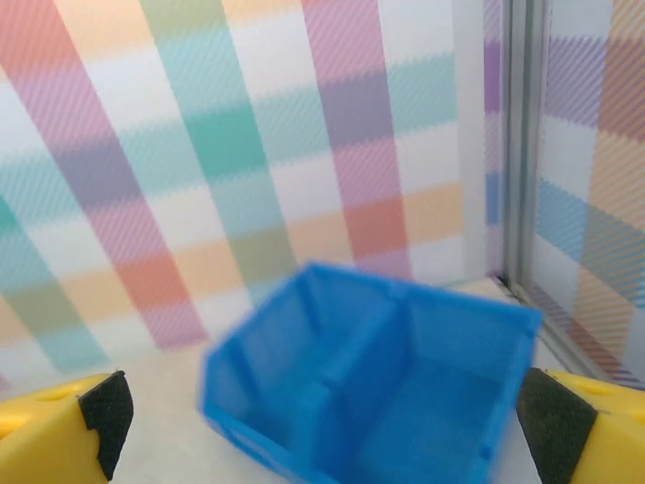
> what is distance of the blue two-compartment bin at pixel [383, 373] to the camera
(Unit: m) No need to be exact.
About 0.45 metres
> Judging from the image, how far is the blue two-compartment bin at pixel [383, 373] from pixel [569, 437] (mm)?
About 394 millimetres
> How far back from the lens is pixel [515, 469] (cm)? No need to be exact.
About 38 centimetres
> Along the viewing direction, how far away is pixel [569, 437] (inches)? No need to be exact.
About 3 inches
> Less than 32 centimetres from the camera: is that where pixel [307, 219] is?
No
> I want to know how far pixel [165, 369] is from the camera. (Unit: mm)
About 607 millimetres
